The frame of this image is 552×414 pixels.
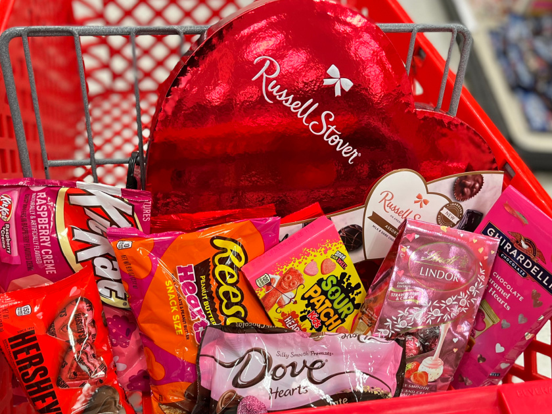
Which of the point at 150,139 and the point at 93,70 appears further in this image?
the point at 93,70

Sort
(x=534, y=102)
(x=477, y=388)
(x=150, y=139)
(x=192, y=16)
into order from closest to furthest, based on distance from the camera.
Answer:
1. (x=477, y=388)
2. (x=150, y=139)
3. (x=192, y=16)
4. (x=534, y=102)

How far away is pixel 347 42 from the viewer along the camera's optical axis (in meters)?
0.73

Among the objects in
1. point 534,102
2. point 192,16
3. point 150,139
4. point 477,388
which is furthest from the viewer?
point 534,102

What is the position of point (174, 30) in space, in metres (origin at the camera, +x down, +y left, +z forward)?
(-0.23, 0.13, 0.69)

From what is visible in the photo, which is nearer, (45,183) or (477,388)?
(477,388)

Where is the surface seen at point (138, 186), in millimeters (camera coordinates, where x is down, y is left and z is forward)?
(-33, 222, 859)

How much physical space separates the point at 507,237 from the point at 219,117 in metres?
0.43

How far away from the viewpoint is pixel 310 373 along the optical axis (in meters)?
0.68

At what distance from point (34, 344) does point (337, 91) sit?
52 centimetres

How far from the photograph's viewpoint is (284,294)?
2.43ft

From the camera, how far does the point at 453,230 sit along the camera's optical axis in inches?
29.2

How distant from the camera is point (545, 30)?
2447 mm

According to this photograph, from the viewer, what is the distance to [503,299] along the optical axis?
759 millimetres

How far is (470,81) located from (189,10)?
1.58m

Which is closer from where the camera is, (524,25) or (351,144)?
(351,144)

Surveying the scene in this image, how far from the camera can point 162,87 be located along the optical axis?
710 millimetres

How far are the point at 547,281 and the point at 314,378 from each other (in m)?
0.33

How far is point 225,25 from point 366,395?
0.50m

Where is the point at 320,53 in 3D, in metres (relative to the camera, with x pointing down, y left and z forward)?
(-0.21, -0.06, 0.72)

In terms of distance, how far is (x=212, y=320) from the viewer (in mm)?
725

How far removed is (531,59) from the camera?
2.38 metres

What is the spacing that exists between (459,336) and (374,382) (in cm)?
16
